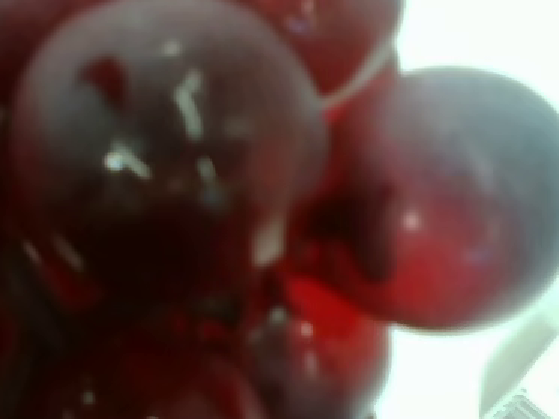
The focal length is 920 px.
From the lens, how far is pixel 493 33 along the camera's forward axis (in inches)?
18.16

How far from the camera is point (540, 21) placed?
0.470 meters

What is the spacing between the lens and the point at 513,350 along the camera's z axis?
0.360 metres

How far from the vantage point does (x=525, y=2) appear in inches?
18.75

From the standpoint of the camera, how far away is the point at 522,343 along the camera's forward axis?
0.362m

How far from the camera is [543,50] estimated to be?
0.460 m
